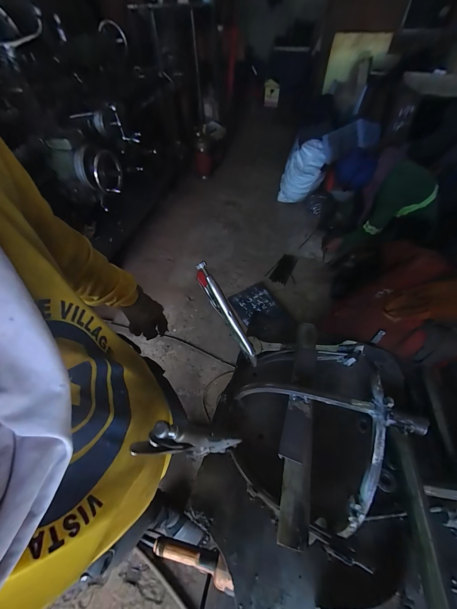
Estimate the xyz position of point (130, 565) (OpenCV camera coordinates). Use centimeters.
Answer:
(-34.6, 92.2, 88.5)

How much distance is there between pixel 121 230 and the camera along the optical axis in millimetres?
2023

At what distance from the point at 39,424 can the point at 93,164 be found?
4.477 feet

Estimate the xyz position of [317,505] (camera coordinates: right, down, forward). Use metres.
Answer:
(0.115, 0.259, 0.327)

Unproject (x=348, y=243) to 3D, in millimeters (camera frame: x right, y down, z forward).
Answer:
(781, -397, 1702)

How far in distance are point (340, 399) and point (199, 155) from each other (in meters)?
2.613

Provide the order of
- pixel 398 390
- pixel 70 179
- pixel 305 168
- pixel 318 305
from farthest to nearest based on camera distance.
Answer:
pixel 305 168, pixel 318 305, pixel 70 179, pixel 398 390

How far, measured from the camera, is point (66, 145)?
113.8 cm

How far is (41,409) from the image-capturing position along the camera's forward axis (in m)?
0.144

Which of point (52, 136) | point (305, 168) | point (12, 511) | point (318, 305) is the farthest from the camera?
point (305, 168)

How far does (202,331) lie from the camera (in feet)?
5.101

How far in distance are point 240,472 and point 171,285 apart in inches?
55.96

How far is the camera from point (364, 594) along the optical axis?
274 mm

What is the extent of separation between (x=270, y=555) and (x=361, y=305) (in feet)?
2.967

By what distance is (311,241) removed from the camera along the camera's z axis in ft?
6.446

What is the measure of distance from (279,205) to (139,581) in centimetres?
251.7

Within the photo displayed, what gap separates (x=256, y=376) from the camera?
0.438 meters

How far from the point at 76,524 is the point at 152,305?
1.421 ft

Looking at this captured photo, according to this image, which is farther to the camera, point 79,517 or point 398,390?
point 398,390

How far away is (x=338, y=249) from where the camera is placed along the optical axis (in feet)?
5.768

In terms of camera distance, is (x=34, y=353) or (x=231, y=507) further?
(x=231, y=507)

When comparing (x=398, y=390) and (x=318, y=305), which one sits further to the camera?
(x=318, y=305)

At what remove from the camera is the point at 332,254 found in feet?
5.880
